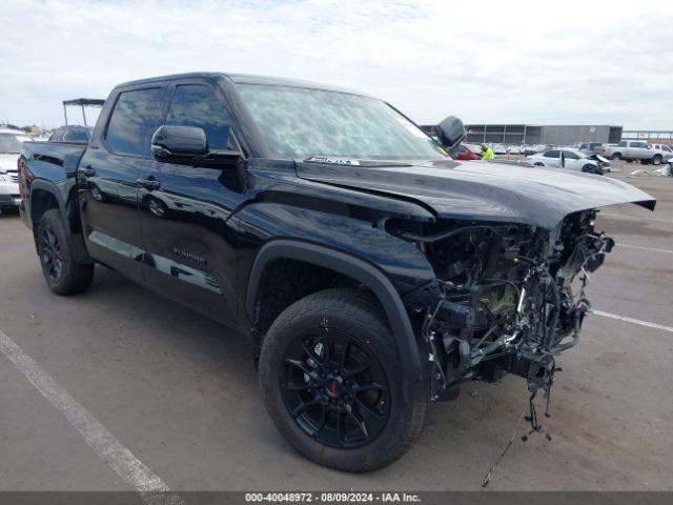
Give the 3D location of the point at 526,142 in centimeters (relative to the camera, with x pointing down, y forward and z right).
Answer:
(-1397, 7106, 2413)

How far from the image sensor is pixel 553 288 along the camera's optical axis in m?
2.61

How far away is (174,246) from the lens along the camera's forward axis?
3529mm

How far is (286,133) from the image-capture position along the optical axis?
3.29 meters

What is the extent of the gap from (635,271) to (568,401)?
428 centimetres

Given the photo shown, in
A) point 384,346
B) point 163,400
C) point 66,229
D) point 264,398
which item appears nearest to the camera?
point 384,346

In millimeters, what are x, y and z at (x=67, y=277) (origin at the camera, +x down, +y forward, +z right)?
(225, 5094, -2449)

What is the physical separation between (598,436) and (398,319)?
167 cm

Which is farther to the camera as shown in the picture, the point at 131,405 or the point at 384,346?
the point at 131,405

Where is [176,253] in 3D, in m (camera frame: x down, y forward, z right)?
(0.00, 3.52, -1.01)

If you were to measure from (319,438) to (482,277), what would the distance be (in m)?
1.13

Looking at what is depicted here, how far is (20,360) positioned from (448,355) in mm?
3093

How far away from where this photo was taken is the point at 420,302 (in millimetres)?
2332

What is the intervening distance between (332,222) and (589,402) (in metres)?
2.18

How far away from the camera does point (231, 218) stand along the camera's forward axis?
3047mm

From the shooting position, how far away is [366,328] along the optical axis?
2.45 metres

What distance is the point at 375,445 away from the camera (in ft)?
8.45

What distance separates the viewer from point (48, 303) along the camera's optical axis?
517 cm

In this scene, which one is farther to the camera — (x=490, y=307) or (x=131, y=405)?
(x=131, y=405)

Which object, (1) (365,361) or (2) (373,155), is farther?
(2) (373,155)

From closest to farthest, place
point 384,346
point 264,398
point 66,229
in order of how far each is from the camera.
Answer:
point 384,346 → point 264,398 → point 66,229

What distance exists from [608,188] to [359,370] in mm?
1691

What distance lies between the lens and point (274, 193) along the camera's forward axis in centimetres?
286
